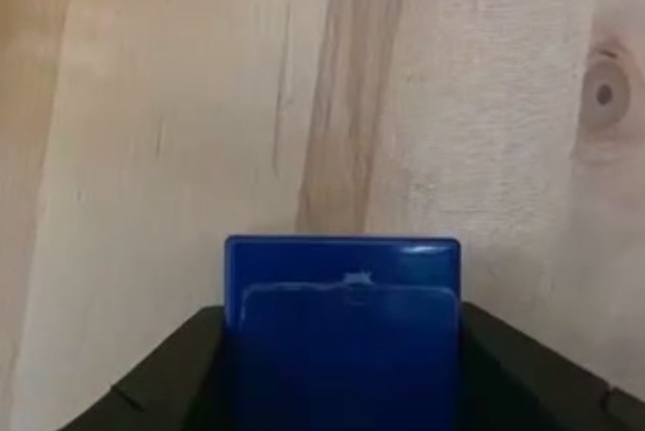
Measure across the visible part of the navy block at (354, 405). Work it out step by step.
Real size ≈ 2.9 cm
Edges: (231, 405), (456, 405)
Apparent size = 456 − 231 = 225 px
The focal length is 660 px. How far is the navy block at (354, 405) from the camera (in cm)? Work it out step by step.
Distance from the camera = focal length × real size ÷ apparent size = 660 × 2.9 ÷ 225 = 8.5 cm
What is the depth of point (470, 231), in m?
0.10
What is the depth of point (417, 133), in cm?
9.9
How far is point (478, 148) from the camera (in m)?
0.10
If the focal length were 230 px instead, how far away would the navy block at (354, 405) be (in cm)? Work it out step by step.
Distance from the camera = focal length × real size ÷ apparent size = 230 × 2.9 ÷ 225 = 3.0 cm
